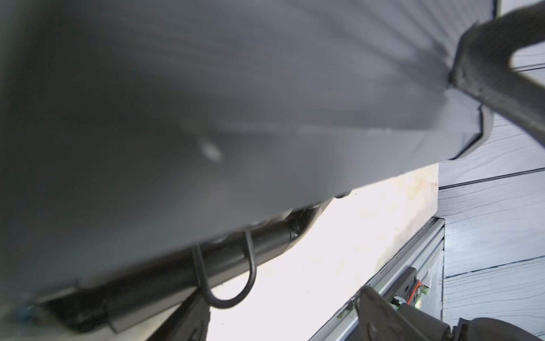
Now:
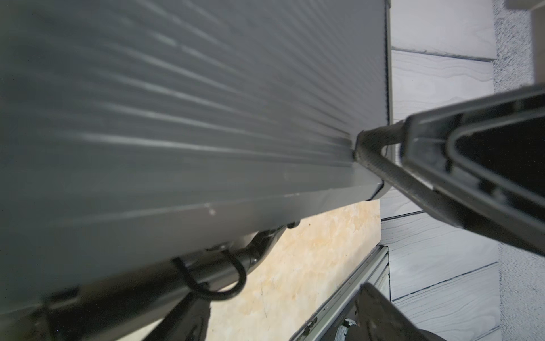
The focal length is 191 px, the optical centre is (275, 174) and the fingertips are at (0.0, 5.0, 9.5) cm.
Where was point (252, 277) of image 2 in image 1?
[293, 252]
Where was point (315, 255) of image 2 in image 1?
[364, 227]
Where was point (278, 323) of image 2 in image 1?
[321, 298]
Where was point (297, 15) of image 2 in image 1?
out of view
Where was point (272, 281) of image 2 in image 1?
[315, 255]
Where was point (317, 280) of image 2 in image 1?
[365, 254]
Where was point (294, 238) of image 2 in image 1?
[341, 208]
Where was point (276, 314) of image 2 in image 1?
[317, 289]
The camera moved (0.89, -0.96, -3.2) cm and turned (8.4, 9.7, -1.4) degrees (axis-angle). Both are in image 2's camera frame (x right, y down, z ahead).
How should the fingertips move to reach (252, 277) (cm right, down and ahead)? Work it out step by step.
Match in image 1: (293, 252)
Lens distortion: small
With the camera's turn undone = (293, 252) rotated by (-8.4, -9.7, 1.4) degrees = (258, 287)
Parallax in y = 287 - 277 = 10 px
Pixels from centre = 287 - 174 = 113 px
Depth = (focal length * move down - pixels from centre * move ahead) / parallax = (191 * (-0.96) - 113 * (-3.2)) / 10 = (-183.36 - (-361.6)) / 10 = 178.24 / 10 = 17.8 cm
Right of the camera ~ -2.2 cm
Down from the camera ~ 9.0 cm
From the fingertips = (right, down, depth) - fingertips = (-2.2, 9.0, 17.8) - (0.0, 5.0, 9.5) = (-2.2, 4.0, 8.3) cm
If I closed now, would that point be between the fingertips? no
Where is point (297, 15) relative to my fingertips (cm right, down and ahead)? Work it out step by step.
Match in image 1: out of view, so can't triangulate
Estimated depth ~ 7.6 cm
Right of the camera ~ 0.8 cm
Down from the camera ~ -5.9 cm
From the fingertips = (right, down, depth) - fingertips = (0.8, -5.9, 7.6) - (0.0, 5.0, 9.5) = (0.8, -10.9, -1.9) cm
If I closed now, would that point be between the fingertips? no
